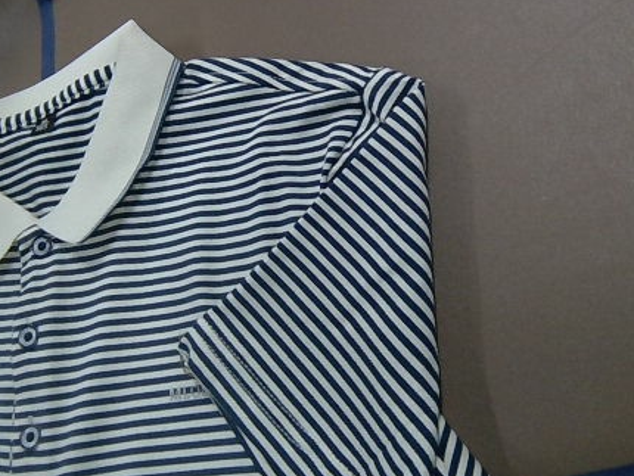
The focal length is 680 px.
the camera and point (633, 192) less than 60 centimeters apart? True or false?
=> True
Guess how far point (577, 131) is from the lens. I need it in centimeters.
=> 29.2 centimeters
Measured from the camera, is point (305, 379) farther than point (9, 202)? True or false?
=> False
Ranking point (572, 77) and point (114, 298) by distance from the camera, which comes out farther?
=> Point (114, 298)
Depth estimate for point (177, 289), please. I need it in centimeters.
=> 34.5 centimeters
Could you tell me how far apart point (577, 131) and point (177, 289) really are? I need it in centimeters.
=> 20.4 centimeters
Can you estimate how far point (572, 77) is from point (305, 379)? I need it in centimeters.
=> 18.1 centimeters
